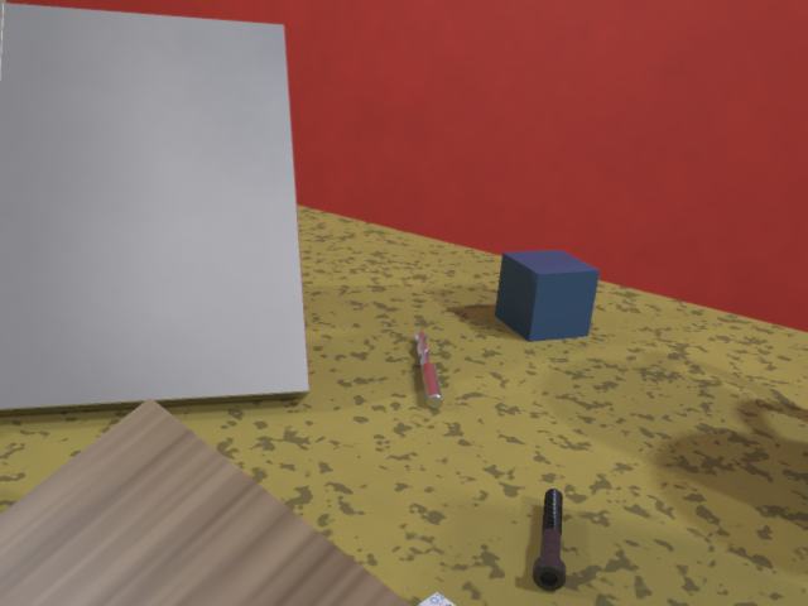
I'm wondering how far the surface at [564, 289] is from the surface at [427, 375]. 9.9 cm.
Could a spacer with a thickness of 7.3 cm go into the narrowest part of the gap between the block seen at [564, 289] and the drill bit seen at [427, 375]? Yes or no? No.
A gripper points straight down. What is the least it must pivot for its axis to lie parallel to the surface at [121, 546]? 64°.
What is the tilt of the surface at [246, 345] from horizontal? 53°.
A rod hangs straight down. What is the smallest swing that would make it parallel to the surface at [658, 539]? 90°.
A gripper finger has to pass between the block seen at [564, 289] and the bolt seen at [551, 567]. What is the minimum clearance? 14.1 cm.
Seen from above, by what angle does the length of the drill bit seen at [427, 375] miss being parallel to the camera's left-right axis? 87°.
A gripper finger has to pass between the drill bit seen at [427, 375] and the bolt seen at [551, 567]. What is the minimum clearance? 6.9 cm.
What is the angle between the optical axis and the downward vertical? 70°.
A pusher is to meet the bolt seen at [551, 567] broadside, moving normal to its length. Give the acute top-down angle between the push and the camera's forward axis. 77°.
